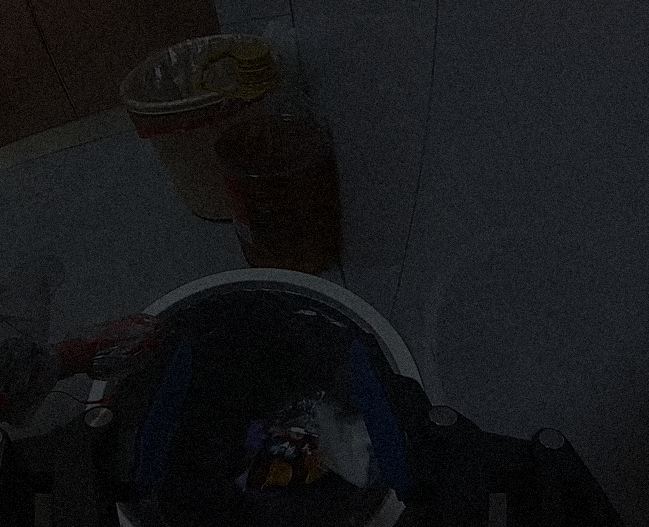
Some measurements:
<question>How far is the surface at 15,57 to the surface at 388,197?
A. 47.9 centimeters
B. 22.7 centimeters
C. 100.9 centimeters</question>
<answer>C</answer>
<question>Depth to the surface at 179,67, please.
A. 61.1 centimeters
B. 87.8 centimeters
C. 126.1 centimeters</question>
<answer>A</answer>
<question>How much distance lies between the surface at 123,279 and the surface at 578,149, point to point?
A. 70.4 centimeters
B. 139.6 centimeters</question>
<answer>A</answer>
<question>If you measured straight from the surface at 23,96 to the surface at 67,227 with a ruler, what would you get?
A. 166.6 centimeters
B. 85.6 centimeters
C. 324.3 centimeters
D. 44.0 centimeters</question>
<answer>D</answer>
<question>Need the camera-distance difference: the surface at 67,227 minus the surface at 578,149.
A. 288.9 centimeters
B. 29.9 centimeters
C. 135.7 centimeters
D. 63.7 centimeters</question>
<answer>D</answer>
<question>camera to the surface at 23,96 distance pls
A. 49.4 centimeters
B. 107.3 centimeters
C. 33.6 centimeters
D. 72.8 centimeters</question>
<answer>D</answer>
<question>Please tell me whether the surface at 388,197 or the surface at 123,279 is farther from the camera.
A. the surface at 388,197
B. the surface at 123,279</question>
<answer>B</answer>
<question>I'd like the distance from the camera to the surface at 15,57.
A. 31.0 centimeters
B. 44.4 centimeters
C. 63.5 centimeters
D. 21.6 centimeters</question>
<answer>C</answer>
